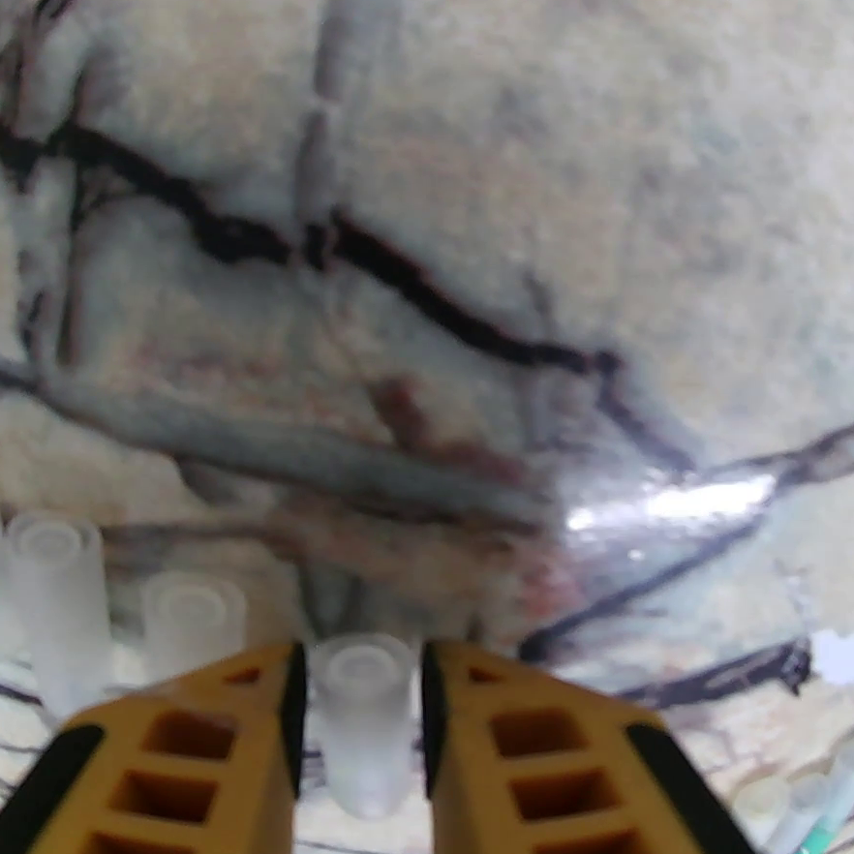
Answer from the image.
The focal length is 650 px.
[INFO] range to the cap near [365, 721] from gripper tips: 0.014 metres
